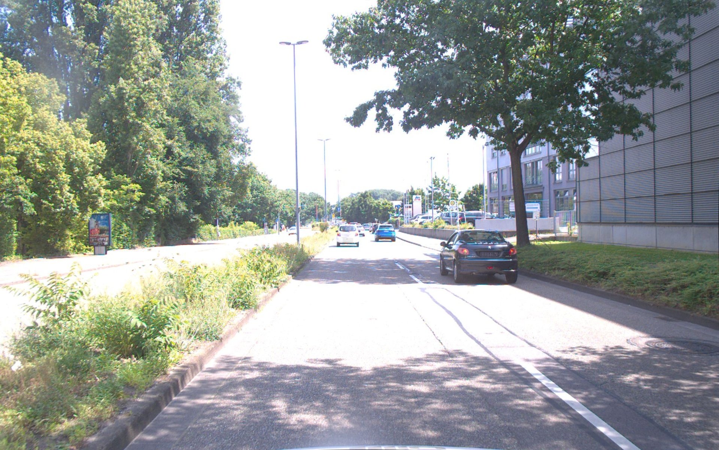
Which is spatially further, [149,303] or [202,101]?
[202,101]

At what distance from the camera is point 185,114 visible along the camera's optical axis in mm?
50950

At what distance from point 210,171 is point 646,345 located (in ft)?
156

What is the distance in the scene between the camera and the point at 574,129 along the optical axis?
62.2ft

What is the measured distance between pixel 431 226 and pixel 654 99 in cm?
3979

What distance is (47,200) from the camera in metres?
29.8

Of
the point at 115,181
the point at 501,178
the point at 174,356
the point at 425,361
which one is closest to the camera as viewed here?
the point at 174,356

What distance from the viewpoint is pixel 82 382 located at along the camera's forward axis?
493 centimetres

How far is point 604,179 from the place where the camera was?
30937 mm

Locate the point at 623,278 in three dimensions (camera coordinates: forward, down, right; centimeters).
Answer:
(1312, 118, 561)

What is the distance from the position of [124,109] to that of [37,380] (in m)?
40.4

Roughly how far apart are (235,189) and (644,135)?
4077cm

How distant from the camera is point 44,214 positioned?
104 feet

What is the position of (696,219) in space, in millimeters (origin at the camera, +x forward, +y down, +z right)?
(22968, -66, 12567)

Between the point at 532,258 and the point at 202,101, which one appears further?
the point at 202,101

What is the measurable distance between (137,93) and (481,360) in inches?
1573

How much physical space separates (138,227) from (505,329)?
4103 cm

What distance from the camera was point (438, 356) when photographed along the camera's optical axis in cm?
718

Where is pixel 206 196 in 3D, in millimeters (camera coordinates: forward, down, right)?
(52699, -2052, -13893)

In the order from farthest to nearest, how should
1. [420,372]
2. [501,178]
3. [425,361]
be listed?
[501,178] > [425,361] > [420,372]

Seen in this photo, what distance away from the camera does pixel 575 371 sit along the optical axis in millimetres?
6368

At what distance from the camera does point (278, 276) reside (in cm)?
1428

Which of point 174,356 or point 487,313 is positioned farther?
point 487,313
